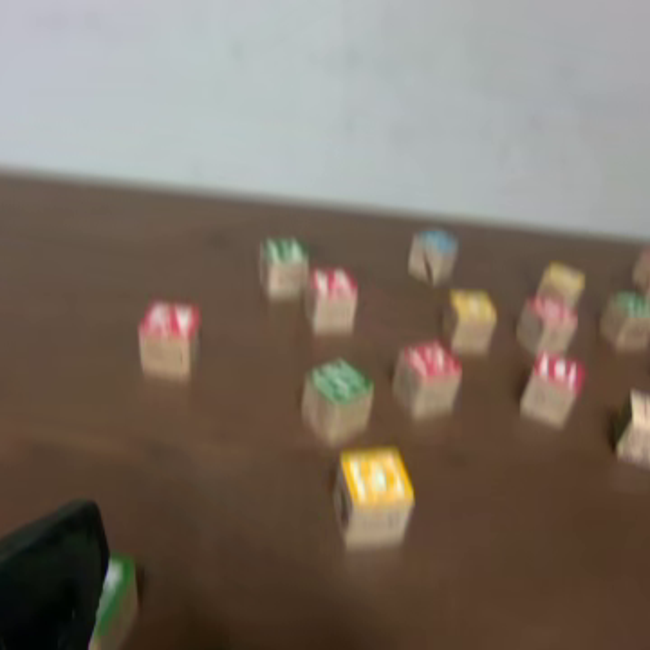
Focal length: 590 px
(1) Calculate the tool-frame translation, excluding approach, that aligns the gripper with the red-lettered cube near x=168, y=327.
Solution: Left 12.5 cm and down 8.1 cm
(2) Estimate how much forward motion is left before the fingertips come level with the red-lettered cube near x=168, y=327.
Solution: 24.0 cm
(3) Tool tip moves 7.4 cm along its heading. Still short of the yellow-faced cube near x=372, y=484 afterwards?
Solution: Yes
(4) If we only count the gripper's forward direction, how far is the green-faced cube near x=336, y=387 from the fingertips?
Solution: 20.9 cm
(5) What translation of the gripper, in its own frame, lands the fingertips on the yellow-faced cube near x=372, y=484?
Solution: Left 0.3 cm, down 11.7 cm and forward 14.4 cm
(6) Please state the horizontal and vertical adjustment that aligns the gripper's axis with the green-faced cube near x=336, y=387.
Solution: Left 2.4 cm and down 10.3 cm
